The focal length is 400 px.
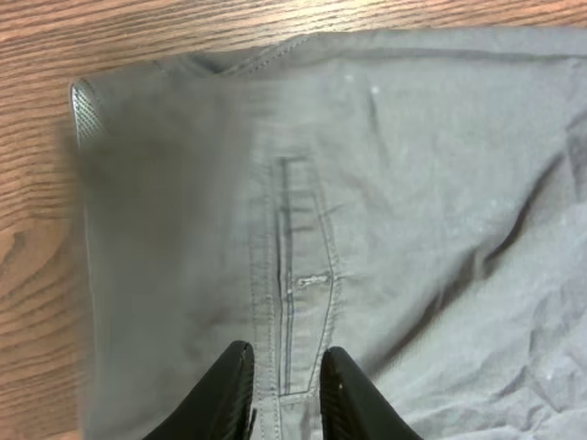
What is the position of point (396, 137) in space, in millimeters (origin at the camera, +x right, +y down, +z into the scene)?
(56, -45, 218)

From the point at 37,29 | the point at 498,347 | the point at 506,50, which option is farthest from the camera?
the point at 498,347

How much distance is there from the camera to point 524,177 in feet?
0.739

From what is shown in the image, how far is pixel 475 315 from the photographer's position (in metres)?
0.229

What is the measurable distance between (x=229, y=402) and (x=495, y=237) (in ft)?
0.684

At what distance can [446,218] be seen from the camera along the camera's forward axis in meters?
0.226

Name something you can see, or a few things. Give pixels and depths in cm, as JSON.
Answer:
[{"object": "cloth", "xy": [449, 183], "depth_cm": 22.1}]

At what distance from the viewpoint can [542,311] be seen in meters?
0.235

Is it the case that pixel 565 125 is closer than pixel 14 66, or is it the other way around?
pixel 14 66

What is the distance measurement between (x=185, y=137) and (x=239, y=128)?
28 mm

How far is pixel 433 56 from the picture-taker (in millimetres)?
210

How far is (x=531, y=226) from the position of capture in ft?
0.753

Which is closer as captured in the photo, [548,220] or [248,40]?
[248,40]

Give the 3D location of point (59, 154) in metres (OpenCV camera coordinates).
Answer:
(-0.119, -0.033, 0.199)

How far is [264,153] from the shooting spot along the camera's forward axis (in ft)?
0.699

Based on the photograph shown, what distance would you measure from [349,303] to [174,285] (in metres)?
0.102

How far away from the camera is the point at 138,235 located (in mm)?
214

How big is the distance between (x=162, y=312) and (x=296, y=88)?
143 mm
